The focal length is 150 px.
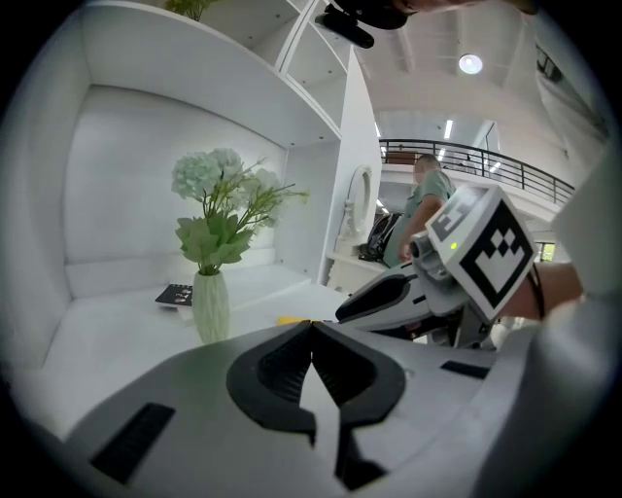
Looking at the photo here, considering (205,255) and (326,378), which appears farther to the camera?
(205,255)

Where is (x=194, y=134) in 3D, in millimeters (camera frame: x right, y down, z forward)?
(-314, -315, 277)

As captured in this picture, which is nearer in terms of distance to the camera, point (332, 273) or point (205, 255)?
point (205, 255)

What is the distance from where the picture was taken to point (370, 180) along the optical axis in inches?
54.29

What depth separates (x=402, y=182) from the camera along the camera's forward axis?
333.3cm

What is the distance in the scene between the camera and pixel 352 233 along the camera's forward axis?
124.1 centimetres

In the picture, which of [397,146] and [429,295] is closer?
[429,295]

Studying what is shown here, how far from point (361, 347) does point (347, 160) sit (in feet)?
4.021

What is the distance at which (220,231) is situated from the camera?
0.158 m

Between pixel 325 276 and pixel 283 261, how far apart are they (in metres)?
0.589

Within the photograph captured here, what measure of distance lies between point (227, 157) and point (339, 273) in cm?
101.2

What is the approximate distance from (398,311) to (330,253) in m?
0.995

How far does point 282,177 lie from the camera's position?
0.562 meters

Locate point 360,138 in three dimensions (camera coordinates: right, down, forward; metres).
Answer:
(0.460, -1.020, 1.121)

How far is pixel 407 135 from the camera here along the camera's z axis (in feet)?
11.130

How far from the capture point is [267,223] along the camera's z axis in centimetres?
23.2

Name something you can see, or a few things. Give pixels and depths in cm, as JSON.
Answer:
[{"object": "vase", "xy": [210, 303], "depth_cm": 16.7}]

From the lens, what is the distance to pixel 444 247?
0.078 meters
